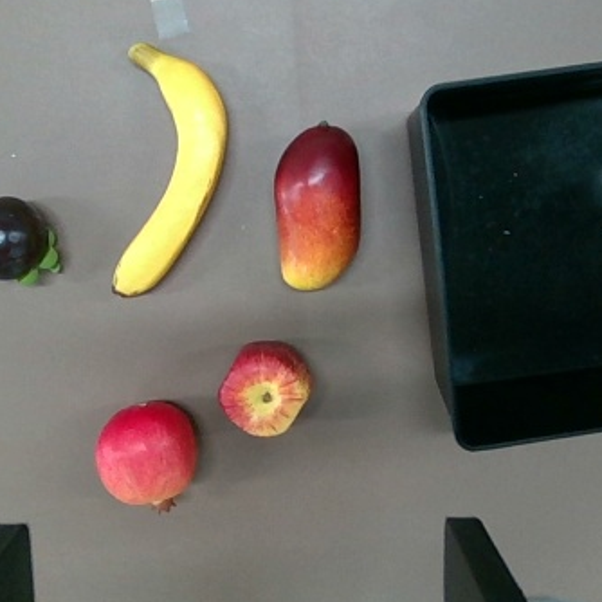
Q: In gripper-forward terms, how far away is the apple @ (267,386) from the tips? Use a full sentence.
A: Along the tool axis, the apple @ (267,386) sits beyond the tool tip by 13.6 inches.
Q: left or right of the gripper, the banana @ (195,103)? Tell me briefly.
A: Measured against the claw, the banana @ (195,103) lies left.
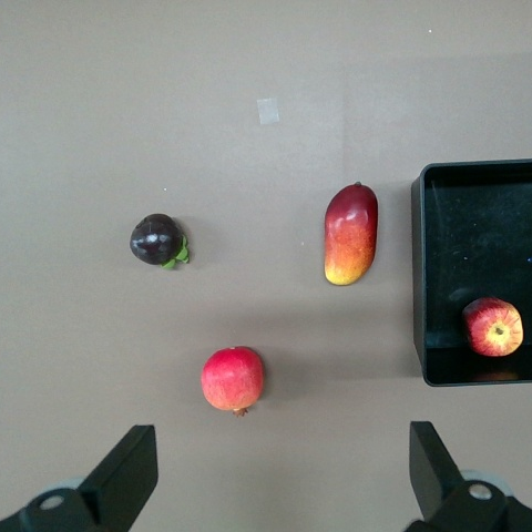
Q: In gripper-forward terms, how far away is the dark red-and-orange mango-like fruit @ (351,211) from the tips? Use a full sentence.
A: Along the tool axis, the dark red-and-orange mango-like fruit @ (351,211) sits beyond the tool tip by 13.1 inches.
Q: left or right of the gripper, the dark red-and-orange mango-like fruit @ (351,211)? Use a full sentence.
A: Measured against the claw, the dark red-and-orange mango-like fruit @ (351,211) lies right.
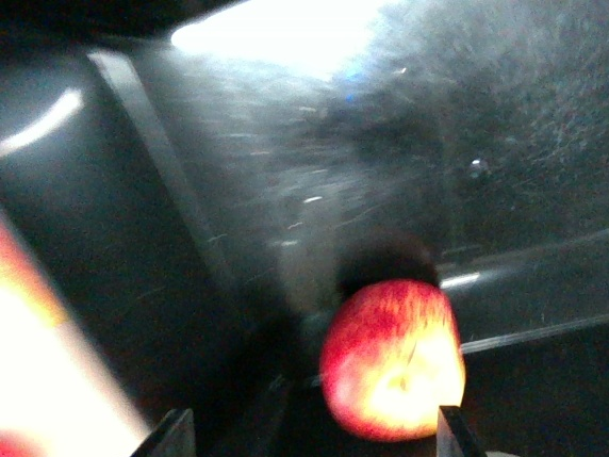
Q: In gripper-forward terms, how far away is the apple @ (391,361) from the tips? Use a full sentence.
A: Along the tool axis, the apple @ (391,361) sits beyond the tool tip by 1.2 inches.
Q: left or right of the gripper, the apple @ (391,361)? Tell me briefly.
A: Measured against the claw, the apple @ (391,361) lies right.
